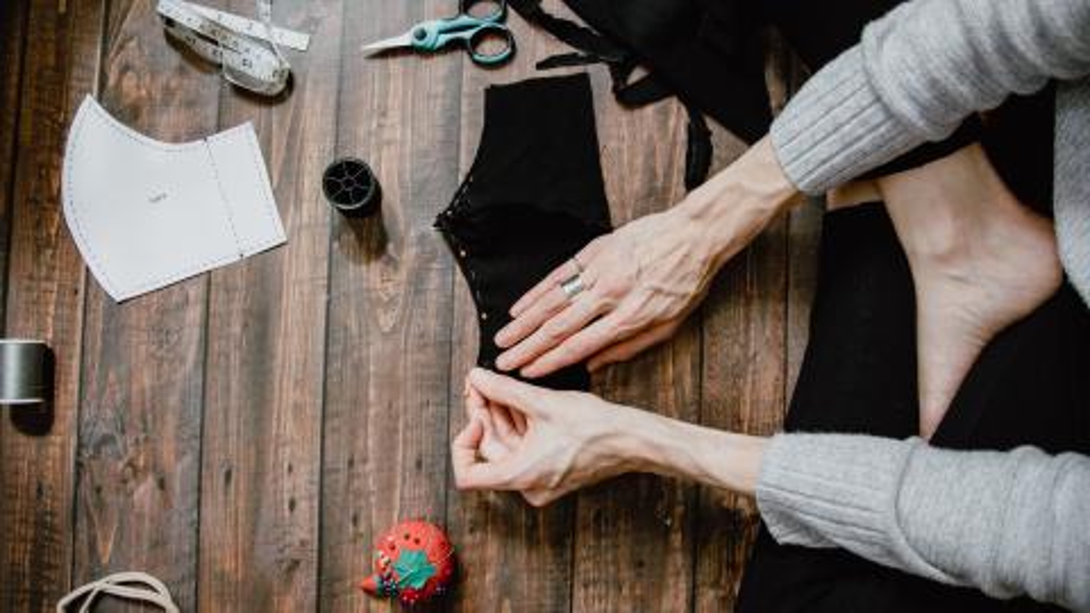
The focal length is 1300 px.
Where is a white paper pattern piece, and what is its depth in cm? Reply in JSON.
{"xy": [164, 203], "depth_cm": 89.5}
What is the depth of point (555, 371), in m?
0.850
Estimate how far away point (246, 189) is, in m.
0.893
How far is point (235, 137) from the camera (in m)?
0.899
